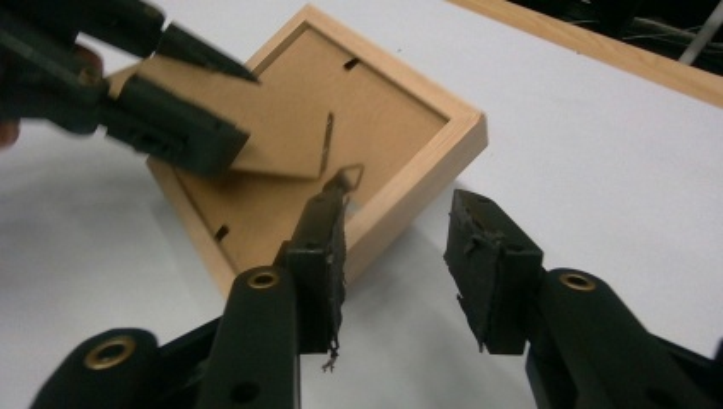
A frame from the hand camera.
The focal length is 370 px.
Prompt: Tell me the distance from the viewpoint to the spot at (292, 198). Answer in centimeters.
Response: 15.4 centimeters

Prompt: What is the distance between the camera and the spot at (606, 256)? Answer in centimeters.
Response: 18.6 centimeters

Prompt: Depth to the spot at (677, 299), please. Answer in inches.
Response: 6.8 inches

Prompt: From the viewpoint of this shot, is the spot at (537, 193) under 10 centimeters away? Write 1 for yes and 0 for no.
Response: 0

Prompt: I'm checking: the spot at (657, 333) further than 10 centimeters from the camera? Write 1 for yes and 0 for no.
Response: 1

